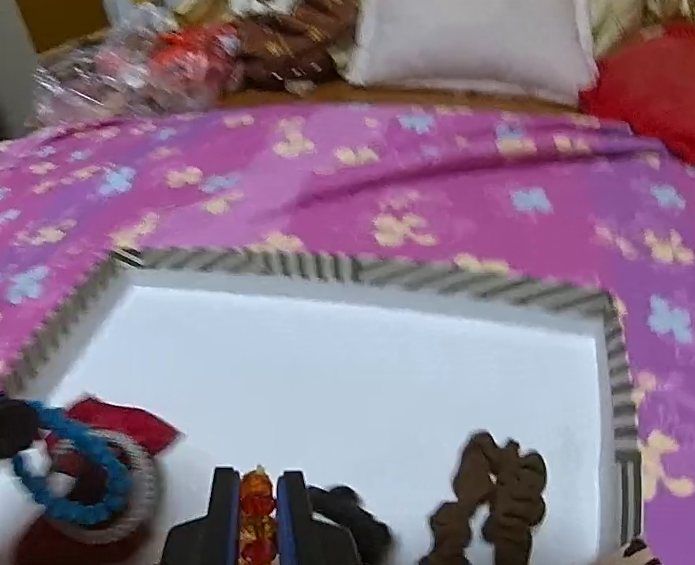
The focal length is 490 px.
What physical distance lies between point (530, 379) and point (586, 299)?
0.053m

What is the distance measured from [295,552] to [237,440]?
0.506 feet

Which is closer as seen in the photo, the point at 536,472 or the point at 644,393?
the point at 536,472

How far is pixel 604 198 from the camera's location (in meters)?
0.371

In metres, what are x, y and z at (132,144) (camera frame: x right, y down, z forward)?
(-0.283, -0.199, 0.598)

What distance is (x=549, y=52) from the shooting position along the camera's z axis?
0.635 m

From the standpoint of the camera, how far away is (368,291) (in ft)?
0.906

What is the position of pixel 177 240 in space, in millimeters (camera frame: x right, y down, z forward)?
(-128, -34, 353)

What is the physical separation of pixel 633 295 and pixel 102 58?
0.970m

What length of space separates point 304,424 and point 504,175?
0.289 m

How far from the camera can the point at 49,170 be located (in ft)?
1.928

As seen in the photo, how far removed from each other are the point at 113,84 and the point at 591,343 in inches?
36.34

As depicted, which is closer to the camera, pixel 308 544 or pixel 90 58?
pixel 308 544

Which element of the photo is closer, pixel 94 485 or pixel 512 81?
pixel 94 485

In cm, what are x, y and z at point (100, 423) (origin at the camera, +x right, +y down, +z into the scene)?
(-12.4, 7.0, 21.3)

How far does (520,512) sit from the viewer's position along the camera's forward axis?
15.5cm

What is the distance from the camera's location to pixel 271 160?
46.7cm

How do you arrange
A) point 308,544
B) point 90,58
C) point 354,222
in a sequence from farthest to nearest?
point 90,58
point 354,222
point 308,544

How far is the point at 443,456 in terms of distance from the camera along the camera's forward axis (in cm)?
20.6

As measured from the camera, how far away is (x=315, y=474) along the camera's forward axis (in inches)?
8.04

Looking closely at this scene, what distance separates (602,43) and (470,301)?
0.720m

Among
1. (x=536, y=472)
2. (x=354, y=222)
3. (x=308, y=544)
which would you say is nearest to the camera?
(x=308, y=544)

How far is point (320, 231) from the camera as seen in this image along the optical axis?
358 mm
